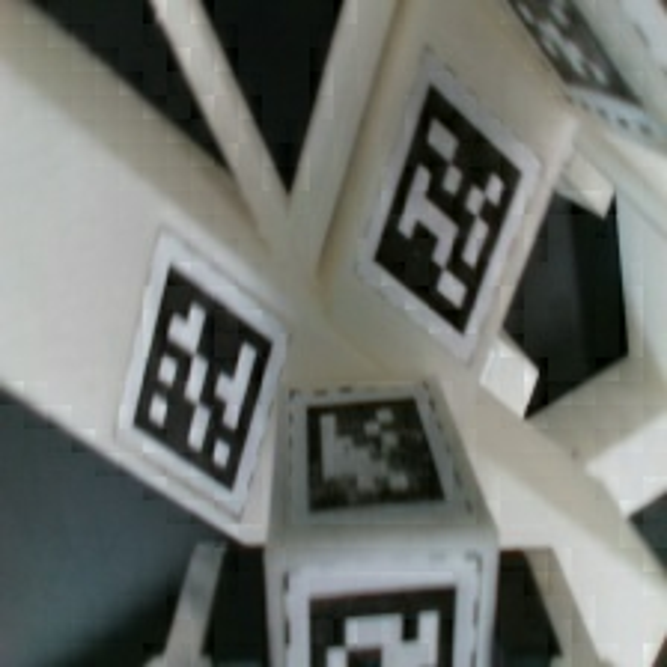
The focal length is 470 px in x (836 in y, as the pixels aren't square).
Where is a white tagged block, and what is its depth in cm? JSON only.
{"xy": [382, 546], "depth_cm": 6.0}
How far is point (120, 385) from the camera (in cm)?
9.1
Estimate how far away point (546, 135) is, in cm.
8.7
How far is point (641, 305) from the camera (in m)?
0.20
